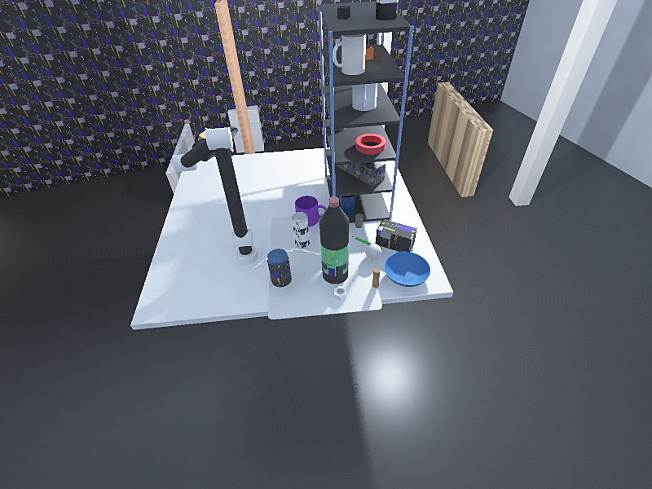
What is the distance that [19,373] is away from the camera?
1.975 metres

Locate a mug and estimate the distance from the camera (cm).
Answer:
(309, 204), 146.0 cm

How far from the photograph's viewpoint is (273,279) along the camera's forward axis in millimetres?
1191

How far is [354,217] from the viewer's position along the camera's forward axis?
1.447 meters

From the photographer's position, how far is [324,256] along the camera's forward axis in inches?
45.19

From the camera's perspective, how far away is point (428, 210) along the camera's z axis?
2.853m

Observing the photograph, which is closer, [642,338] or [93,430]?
[93,430]

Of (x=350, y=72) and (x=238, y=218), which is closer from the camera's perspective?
(x=350, y=72)

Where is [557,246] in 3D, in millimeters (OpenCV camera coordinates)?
(1574, 14, 2528)

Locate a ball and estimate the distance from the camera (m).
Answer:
[373,251], 1.253 m

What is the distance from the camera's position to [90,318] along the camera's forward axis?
222.2 cm

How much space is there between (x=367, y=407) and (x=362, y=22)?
1.595 m

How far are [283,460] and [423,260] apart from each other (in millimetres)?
1105

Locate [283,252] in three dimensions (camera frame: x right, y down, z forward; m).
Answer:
(-0.134, 0.024, 1.164)

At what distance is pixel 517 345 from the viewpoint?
199.9cm

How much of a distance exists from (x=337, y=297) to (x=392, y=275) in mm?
206

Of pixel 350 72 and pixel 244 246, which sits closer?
pixel 350 72

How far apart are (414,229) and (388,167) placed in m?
0.526

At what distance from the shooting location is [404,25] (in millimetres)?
994

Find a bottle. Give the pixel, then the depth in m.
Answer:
(334,243), 1.091 m
